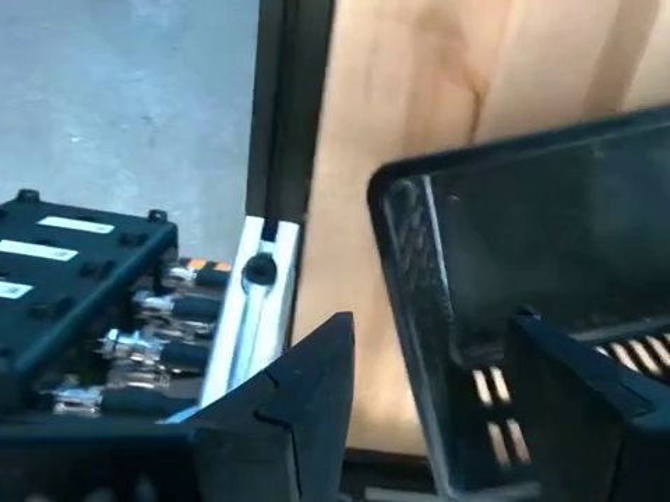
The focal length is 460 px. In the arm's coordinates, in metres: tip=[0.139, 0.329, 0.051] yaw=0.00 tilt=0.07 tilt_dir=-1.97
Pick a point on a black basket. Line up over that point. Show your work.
Black basket: at (634, 222)
Where the gripper would land: (423, 234)
Error right in the image ~ 0.078 m
Error up in the image ~ 0.004 m
Image right, in the arm's axes = (cos(yaw), sin(yaw)) = (cos(0.00), sin(0.00)) = (1.000, 0.000)
Image up, in the arm's axes = (-sin(yaw), cos(yaw)) = (0.000, 1.000)
Move = error right * image right + error up * image up = 0.078 * (1.000, 0.000) + 0.004 * (0.000, 1.000) = (0.078, 0.004) m
New position = tip + move = (0.139, 0.329) + (0.078, 0.004) = (0.217, 0.333) m
Distance to move = sqrt(0.078**2 + 0.004**2) = 0.078 m
Lined up already (within 0.02 m)? 0.078 >= 0.02, so no
